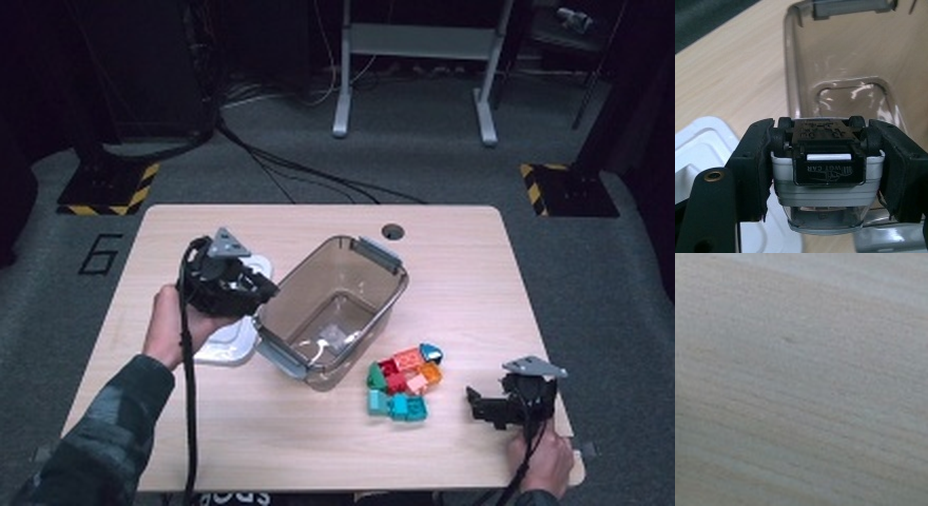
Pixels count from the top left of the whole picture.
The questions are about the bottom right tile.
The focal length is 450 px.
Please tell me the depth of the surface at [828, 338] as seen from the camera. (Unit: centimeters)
10.8 centimeters

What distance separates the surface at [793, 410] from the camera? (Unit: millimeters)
101 millimeters

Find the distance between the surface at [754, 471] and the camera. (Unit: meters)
0.096 meters

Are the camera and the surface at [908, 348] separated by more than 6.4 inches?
nope

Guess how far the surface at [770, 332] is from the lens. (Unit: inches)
4.2 inches

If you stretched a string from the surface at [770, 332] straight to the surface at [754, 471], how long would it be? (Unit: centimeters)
3.3 centimeters

